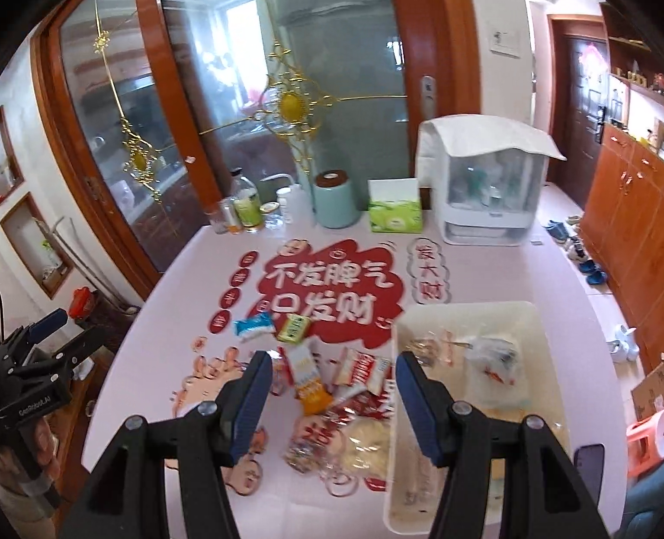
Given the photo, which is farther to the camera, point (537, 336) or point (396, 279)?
point (396, 279)

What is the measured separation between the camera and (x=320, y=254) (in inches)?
25.03

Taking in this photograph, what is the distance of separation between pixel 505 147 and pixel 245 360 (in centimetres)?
63.9

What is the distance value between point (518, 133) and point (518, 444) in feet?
1.852

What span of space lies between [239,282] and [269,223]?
9.13 inches

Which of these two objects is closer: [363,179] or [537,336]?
[537,336]

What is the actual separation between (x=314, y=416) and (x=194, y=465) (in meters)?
0.357

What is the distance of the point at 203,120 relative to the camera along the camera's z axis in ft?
2.074

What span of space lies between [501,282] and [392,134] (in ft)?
1.494

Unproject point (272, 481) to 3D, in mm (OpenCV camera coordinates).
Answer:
(-88, 306, 286)

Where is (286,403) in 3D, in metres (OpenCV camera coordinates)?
(-0.074, 0.213, 0.381)

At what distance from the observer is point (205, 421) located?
0.064 m

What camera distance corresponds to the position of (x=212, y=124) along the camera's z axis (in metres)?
0.641

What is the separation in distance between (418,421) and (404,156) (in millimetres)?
709

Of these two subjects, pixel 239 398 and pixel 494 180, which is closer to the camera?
pixel 239 398

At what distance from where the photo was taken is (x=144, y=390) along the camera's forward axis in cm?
41.9

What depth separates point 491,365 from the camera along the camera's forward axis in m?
0.322

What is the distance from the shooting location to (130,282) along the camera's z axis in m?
1.186

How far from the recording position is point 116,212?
3.051ft

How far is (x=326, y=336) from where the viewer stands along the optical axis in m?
0.467

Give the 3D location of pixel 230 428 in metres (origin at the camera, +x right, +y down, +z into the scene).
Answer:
(-0.031, 0.048, 0.065)

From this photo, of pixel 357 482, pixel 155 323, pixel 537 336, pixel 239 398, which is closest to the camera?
pixel 239 398

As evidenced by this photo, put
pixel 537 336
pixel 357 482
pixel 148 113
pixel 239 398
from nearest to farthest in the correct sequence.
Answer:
1. pixel 239 398
2. pixel 357 482
3. pixel 537 336
4. pixel 148 113
